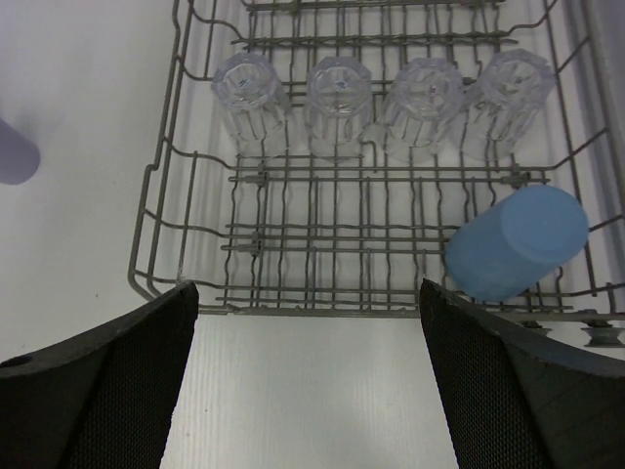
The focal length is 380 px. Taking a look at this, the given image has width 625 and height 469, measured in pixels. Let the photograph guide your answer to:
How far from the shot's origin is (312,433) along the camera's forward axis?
0.37 metres

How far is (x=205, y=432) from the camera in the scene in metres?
0.38

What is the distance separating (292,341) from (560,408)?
350 millimetres

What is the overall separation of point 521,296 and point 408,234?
13.1cm

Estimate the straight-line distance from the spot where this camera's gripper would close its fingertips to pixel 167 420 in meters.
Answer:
0.06

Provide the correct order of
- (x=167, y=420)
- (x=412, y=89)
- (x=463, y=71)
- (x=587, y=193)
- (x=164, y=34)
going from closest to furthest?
(x=167, y=420) < (x=412, y=89) < (x=587, y=193) < (x=463, y=71) < (x=164, y=34)

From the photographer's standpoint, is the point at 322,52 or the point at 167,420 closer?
the point at 167,420

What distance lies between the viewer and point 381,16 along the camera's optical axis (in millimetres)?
498

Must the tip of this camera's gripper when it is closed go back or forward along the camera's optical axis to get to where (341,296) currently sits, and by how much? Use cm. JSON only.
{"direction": "forward", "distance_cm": 25.5}

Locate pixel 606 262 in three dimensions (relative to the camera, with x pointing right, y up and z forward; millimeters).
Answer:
(311, -28, 396)

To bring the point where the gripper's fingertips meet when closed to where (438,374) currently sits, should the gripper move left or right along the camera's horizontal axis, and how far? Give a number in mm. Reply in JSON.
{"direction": "right", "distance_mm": 44}

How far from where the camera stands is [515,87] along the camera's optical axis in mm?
357

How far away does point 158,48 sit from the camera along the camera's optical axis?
512 millimetres

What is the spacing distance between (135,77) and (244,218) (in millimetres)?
255

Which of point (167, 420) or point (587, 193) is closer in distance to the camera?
point (167, 420)

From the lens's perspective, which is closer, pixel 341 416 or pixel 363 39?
pixel 341 416

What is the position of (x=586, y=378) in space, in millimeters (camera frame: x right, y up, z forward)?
(42, -22, 57)

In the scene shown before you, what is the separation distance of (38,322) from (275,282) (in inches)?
10.70

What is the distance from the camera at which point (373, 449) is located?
366 mm

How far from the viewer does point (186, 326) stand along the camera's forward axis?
135mm

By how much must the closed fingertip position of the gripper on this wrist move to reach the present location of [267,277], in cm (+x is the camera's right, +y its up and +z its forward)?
(-4.5, -2.4, 26.4)

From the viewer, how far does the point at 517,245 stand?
0.885 ft

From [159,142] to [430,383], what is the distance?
36.2 cm

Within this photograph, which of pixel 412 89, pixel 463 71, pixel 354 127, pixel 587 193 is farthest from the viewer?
pixel 463 71

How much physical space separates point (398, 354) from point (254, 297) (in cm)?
16.1

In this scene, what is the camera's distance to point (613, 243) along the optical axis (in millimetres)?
408

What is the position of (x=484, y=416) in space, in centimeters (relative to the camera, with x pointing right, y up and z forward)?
(4.2, -4.4, 9.1)
